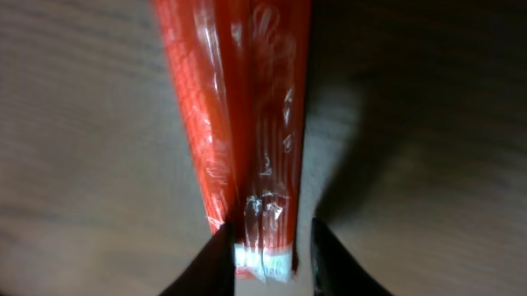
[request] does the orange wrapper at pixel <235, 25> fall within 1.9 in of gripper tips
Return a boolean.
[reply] False
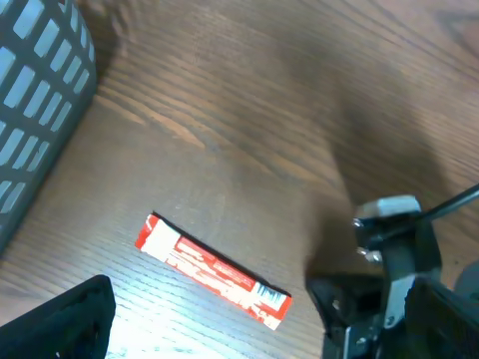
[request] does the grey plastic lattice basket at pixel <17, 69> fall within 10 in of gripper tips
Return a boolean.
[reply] True
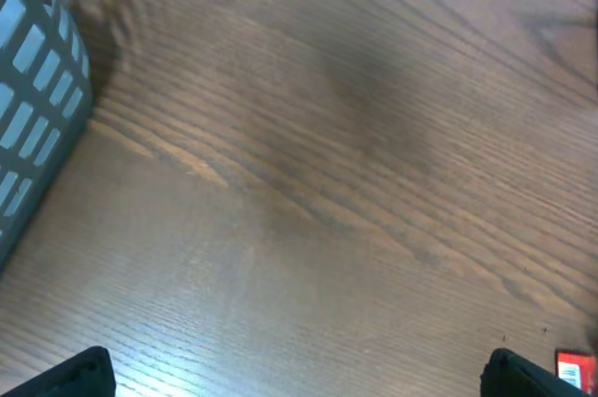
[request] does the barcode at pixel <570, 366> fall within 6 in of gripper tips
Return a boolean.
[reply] False
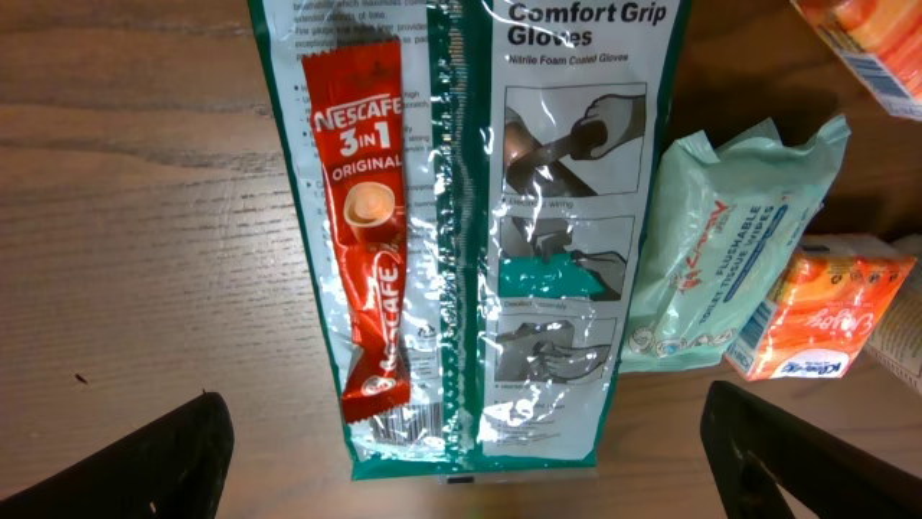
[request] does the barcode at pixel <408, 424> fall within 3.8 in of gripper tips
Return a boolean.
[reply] False
